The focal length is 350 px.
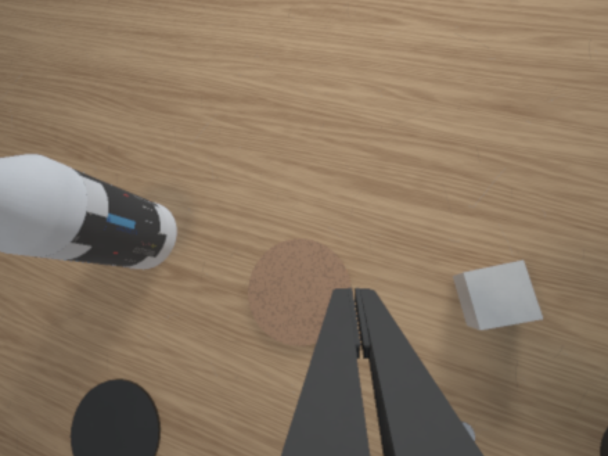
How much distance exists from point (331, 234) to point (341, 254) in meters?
0.020

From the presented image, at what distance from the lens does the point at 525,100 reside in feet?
0.976

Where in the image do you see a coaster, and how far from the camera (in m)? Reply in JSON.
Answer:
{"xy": [295, 290], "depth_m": 0.306}

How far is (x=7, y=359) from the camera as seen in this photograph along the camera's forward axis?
0.363 m

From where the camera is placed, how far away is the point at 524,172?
0.286 m

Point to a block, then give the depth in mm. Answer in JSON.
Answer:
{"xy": [497, 295], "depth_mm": 237}

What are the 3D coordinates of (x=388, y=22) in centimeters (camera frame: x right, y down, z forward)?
(8.3, -20.0, 34.1)

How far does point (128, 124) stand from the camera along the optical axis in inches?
15.26

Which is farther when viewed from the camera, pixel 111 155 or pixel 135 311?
pixel 111 155

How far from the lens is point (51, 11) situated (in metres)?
0.449

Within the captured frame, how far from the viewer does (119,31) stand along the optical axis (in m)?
0.417

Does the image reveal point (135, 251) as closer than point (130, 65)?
Yes

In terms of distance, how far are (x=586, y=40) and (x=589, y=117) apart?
7.0 centimetres

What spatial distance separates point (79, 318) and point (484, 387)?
0.378 m

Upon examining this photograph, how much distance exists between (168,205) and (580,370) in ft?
1.247

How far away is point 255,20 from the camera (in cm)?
37.7

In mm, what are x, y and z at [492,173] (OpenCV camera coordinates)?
(159, -46, 292)

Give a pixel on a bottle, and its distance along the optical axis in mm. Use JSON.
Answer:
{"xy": [60, 214], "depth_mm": 226}

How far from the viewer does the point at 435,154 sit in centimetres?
30.6

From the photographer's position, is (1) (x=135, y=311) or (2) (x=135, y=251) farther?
(1) (x=135, y=311)
